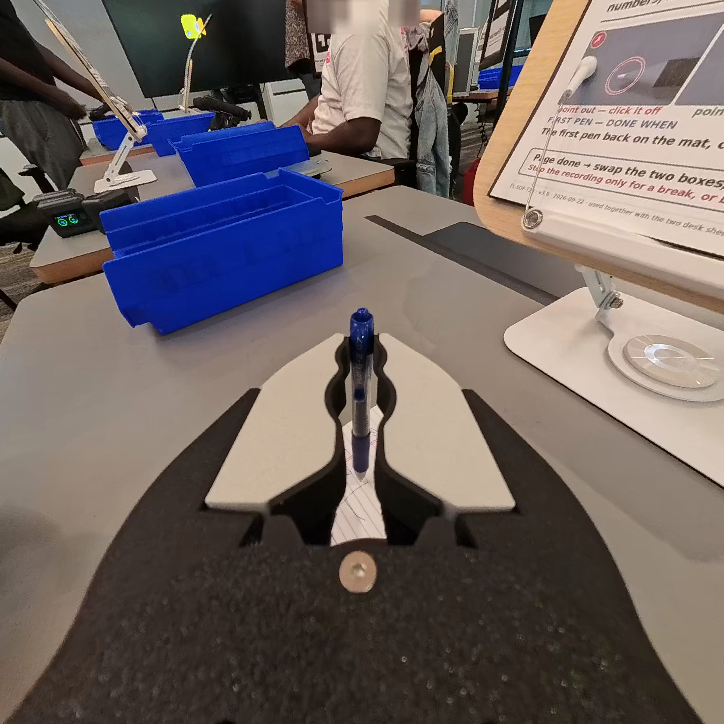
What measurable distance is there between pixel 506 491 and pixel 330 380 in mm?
57

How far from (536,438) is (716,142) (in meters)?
0.188

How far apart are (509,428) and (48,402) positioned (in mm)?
426

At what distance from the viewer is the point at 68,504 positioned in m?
0.228

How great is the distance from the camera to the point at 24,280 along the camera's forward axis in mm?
2254

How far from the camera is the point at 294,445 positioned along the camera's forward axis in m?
0.076

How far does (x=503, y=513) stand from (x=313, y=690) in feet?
0.143

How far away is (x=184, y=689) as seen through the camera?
3.8 centimetres

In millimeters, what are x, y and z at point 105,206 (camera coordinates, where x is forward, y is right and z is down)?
(555, -470, -284)

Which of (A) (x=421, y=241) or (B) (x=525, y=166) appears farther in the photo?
(A) (x=421, y=241)

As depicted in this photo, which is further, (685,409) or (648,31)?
(685,409)

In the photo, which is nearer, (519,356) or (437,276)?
(519,356)

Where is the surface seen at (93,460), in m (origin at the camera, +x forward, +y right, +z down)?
(0.254, -0.225, 0.083)

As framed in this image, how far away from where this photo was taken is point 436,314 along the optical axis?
35.3cm

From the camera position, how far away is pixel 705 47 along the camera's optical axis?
0.487 ft

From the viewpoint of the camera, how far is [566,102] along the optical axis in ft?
0.636

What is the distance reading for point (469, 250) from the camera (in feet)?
1.497

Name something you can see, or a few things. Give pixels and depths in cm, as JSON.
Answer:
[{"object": "white-based document stand", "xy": [611, 352], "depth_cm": 27.3}, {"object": "dark screen", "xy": [219, 43], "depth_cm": 271.2}, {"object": "grey table", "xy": [117, 391], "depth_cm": 31.1}]
